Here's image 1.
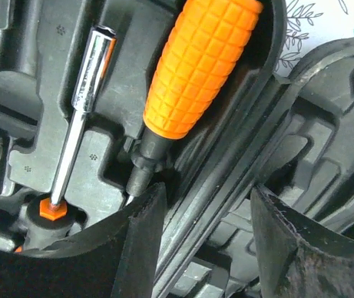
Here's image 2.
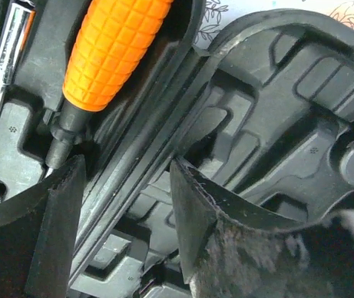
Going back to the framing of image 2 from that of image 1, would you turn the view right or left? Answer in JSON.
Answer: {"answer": "right"}
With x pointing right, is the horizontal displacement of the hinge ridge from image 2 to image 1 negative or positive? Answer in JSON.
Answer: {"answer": "positive"}
